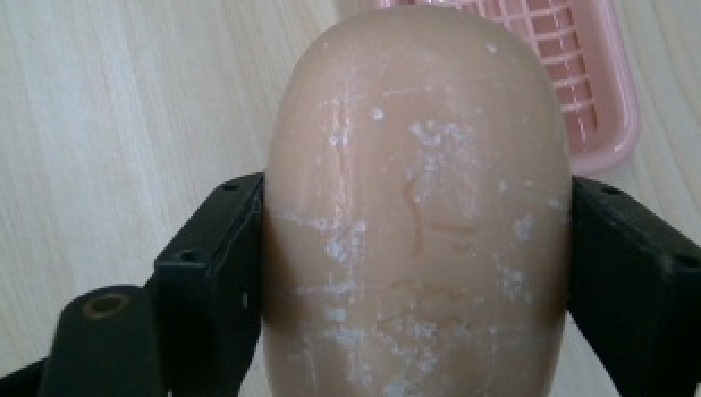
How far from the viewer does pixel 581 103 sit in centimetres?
18.5

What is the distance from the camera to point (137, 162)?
19.5 centimetres

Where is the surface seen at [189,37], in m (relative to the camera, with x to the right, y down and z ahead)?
(-0.065, -0.066, 0.199)

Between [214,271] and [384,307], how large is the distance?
2.5 cm

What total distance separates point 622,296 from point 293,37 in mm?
164

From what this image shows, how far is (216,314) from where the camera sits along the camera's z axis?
6.8 cm

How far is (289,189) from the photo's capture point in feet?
0.26

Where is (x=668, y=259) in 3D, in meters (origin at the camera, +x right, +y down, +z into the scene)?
(0.042, 0.008, 0.065)

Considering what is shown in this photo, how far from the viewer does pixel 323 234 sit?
0.07 meters

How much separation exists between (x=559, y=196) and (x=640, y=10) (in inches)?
6.98

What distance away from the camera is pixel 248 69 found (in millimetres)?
199

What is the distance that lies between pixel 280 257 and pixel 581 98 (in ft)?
0.50

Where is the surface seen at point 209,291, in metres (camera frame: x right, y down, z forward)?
(-0.018, 0.012, 0.066)

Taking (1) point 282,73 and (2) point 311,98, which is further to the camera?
(1) point 282,73

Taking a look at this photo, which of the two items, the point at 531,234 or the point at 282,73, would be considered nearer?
the point at 531,234

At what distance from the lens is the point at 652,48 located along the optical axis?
0.21 m

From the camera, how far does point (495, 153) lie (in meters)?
0.07

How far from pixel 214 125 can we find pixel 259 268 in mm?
126

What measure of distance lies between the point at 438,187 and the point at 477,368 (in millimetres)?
28

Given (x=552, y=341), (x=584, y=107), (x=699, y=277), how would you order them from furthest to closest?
(x=584, y=107)
(x=552, y=341)
(x=699, y=277)

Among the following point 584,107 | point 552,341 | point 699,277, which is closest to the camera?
point 699,277

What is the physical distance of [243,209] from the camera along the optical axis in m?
0.08

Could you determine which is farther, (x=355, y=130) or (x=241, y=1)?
(x=241, y=1)
